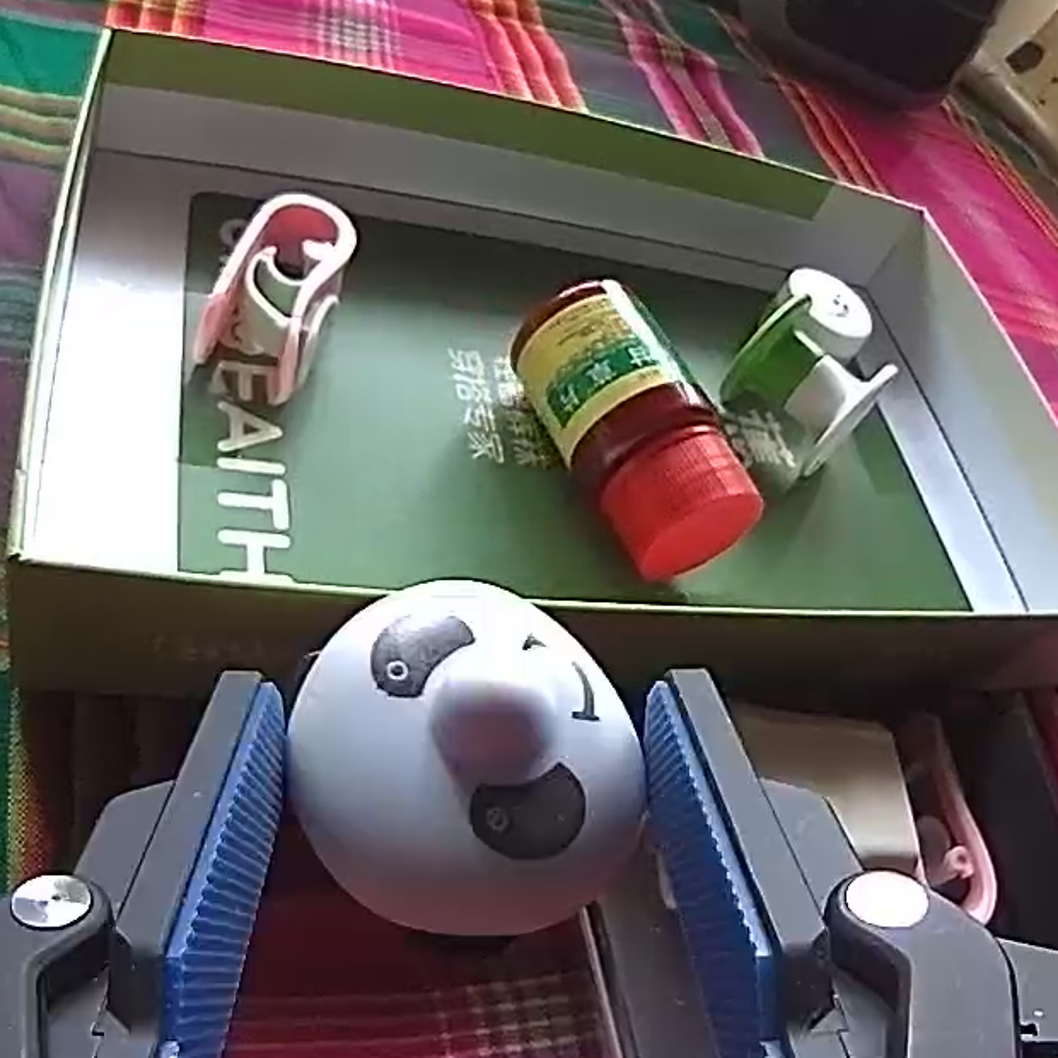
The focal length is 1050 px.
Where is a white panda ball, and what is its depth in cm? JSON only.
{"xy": [461, 780], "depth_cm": 10.6}
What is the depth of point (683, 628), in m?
0.162
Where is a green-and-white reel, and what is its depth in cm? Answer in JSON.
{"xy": [811, 354], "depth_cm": 23.8}
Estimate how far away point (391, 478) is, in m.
0.205
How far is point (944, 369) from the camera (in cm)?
28.6
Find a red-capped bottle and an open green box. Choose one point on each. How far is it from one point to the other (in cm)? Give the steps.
Red-capped bottle: at (623, 413), depth ≈ 19.7 cm
Open green box: at (398, 449), depth ≈ 21.1 cm
Offset across the image ≈ 4.4 cm
Depth offset = 21.1 − 19.7 = 1.4 cm
Total distance = √(offset across the image² + depth offset²) = √(4.4² + 1.4²) = 4.6 cm
